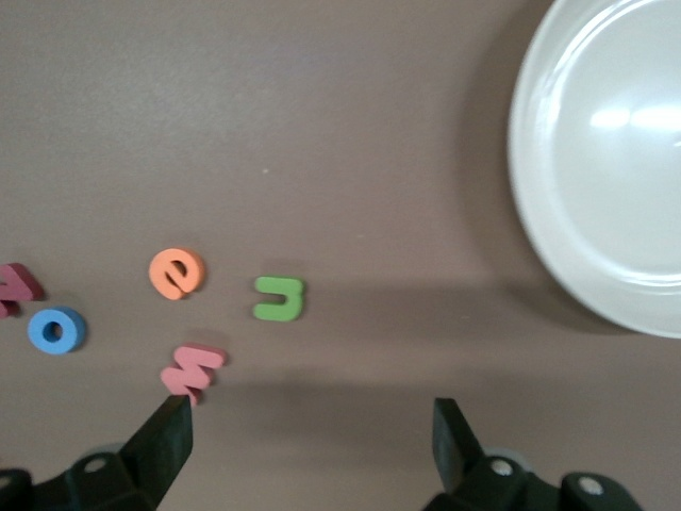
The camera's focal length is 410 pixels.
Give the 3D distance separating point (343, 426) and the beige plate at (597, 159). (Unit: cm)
19.6

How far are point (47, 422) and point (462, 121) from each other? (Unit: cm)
27.9

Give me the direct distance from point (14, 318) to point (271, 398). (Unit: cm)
14.6

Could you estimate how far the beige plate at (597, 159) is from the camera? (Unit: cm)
20.7

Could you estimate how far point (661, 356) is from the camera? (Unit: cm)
22.9

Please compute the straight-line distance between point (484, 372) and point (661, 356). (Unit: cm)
10.0

